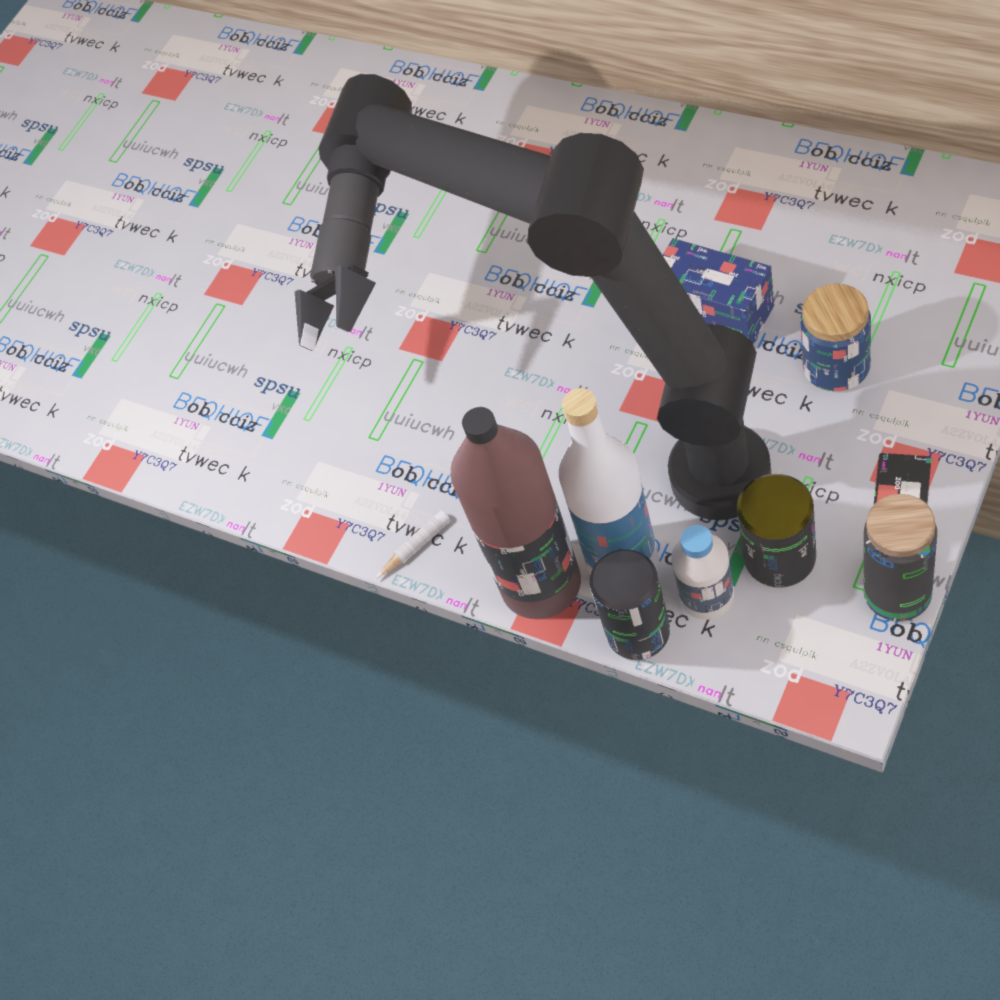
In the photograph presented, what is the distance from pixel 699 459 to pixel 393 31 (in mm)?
856

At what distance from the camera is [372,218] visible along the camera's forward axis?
162.8 centimetres

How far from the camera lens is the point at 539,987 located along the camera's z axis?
7.372 feet

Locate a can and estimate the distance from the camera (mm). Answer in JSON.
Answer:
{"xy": [777, 530], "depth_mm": 1454}

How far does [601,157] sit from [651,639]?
0.491 metres

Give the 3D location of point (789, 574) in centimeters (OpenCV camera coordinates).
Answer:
(29.1, 7.5, 151.7)

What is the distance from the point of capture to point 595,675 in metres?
2.488

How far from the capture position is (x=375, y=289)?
186.2cm

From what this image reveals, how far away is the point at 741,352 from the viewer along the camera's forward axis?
4.785 feet

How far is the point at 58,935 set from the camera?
2.445 metres

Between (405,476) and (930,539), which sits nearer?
(930,539)

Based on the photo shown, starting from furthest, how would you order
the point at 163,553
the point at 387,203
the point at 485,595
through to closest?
the point at 163,553 → the point at 387,203 → the point at 485,595

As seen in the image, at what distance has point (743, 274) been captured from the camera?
5.467 ft

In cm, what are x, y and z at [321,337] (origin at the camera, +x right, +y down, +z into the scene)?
(-21.8, -19.8, 184.0)

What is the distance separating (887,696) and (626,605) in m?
0.272

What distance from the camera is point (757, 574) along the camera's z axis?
1.535m

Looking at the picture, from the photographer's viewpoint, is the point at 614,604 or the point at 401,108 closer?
the point at 614,604

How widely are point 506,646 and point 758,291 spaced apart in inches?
41.23
